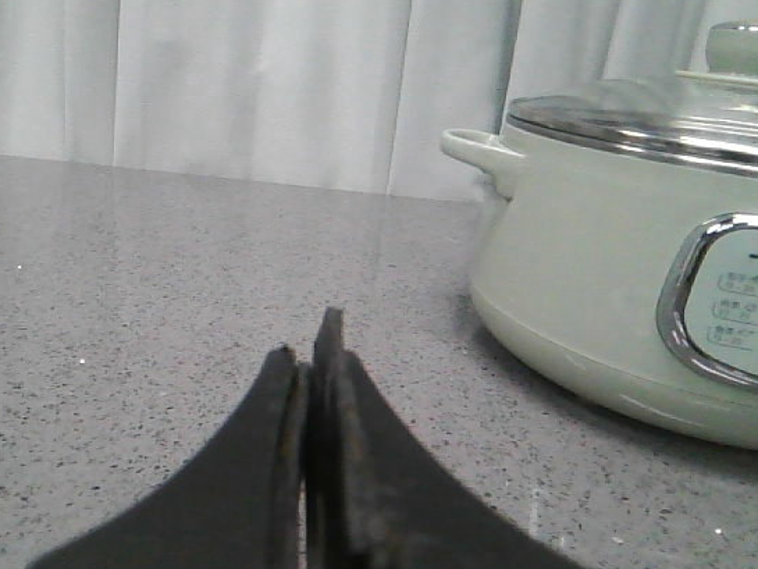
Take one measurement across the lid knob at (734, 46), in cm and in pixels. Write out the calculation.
True span ≈ 2.6 cm
Endpoints: (734, 21), (734, 73)
Span in pixels = 73 − 21 = 52 px
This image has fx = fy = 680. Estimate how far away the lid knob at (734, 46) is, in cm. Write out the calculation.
Depth = focal length × true span / span in pixels = 680 × 2.6 / 52 = 34.0 cm
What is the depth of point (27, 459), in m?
0.268
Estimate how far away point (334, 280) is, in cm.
49.5
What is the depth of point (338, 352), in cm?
12.0
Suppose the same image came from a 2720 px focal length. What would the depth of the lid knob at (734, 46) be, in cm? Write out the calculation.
Depth = focal length × true span / span in pixels = 2720 × 2.6 / 52 = 136.0 cm
